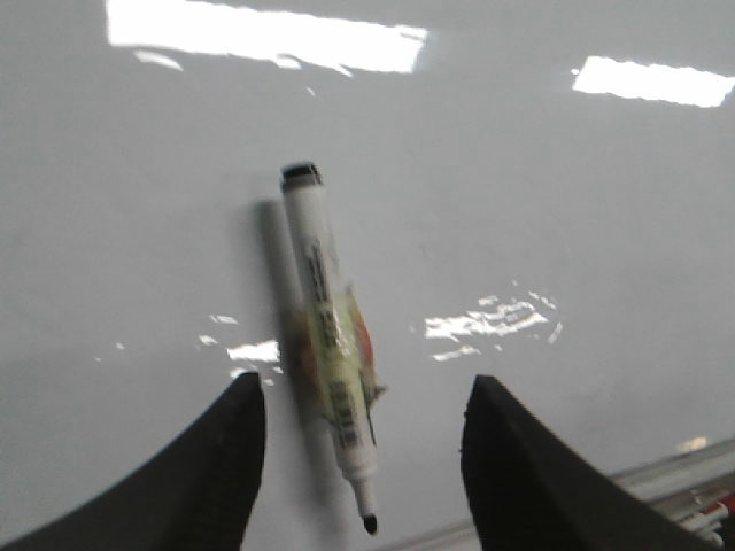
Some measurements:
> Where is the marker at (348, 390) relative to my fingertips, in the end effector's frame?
Left 0.6 centimeters, down 4.5 centimeters and forward 7.4 centimeters
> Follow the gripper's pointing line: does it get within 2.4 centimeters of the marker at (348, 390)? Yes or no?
No
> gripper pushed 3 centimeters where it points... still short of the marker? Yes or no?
Yes
